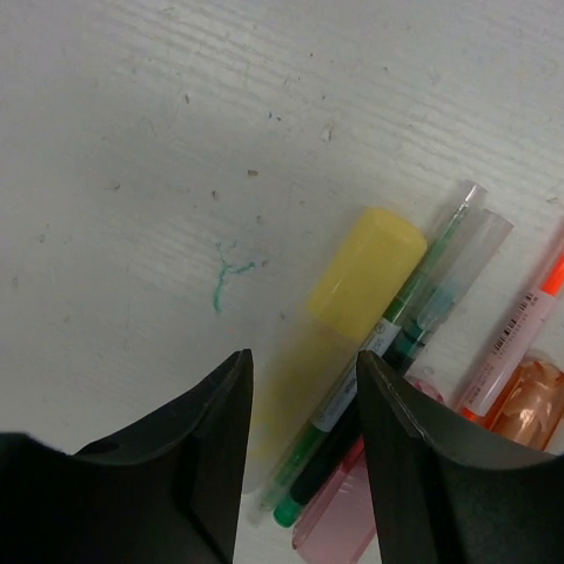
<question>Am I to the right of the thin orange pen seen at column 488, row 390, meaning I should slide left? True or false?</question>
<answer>false</answer>
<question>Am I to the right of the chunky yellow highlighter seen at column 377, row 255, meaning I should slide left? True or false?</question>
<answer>false</answer>
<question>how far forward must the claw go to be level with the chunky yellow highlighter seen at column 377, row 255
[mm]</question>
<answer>20 mm</answer>
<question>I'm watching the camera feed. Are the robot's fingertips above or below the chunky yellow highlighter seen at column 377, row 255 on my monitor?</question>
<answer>below</answer>
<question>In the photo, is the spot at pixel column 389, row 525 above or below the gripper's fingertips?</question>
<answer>below</answer>
